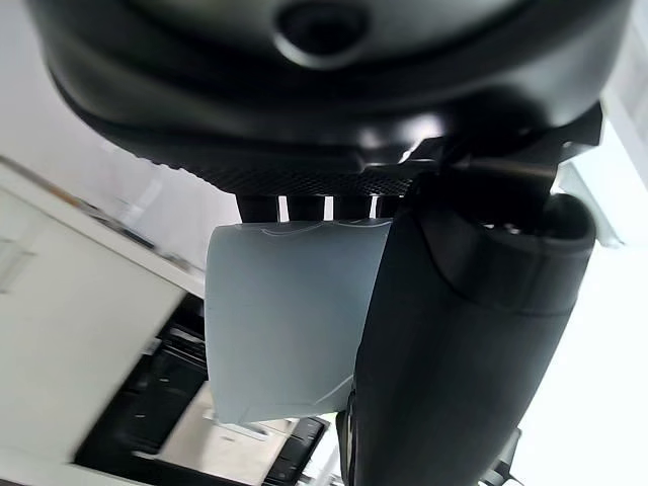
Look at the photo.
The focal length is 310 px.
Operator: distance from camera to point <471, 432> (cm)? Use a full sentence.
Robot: The distance between the lens and point <471, 432> is 6.3 centimetres.
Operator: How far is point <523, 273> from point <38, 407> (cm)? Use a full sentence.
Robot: Measured point to point, point <523, 273> and point <38, 407> are 126.3 centimetres apart.
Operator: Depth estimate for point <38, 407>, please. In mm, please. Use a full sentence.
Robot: Point <38, 407> is at a depth of 853 millimetres.
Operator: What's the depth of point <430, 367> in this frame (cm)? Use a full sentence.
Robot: In this image, the depth of point <430, 367> is roughly 6.3 centimetres.
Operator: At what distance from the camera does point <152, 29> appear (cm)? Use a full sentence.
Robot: In camera coordinates, point <152, 29> has a depth of 4.3 centimetres.
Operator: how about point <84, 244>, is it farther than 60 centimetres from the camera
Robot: Yep
